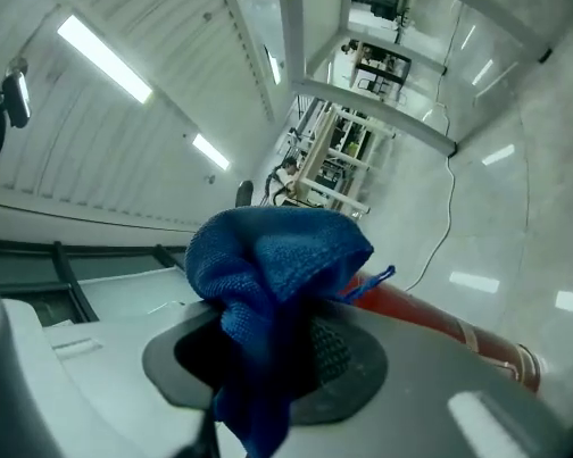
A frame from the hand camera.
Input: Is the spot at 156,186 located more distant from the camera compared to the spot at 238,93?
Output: No
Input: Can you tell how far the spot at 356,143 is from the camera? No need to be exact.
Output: 3.6 m from the camera.
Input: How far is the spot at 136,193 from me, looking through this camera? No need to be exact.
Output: I'd estimate 1.9 m.
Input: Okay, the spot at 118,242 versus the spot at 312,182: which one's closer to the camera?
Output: The closer one is the spot at 312,182.
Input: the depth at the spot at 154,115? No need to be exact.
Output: Roughly 1.6 m.
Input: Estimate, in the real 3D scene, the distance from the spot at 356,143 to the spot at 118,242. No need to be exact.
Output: ~4.9 m
